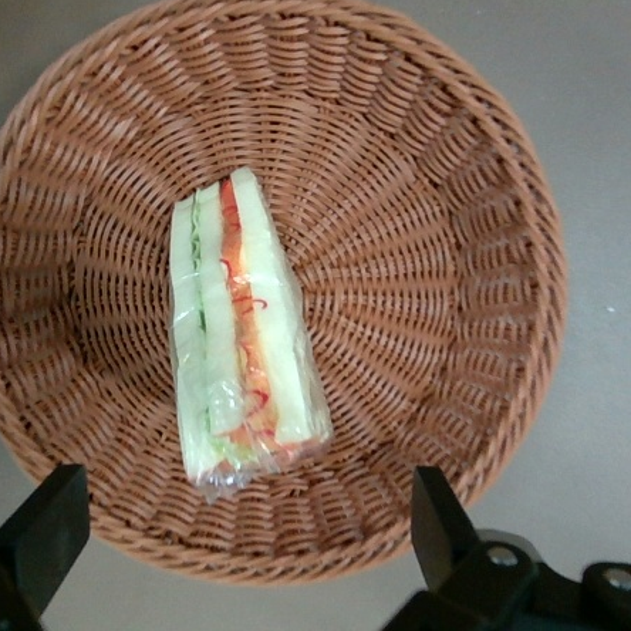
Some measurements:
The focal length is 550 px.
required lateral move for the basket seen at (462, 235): right
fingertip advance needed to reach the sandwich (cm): 6
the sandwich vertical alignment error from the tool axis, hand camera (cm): up: 3
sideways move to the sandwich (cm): left: 1
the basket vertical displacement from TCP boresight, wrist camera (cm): up: 6
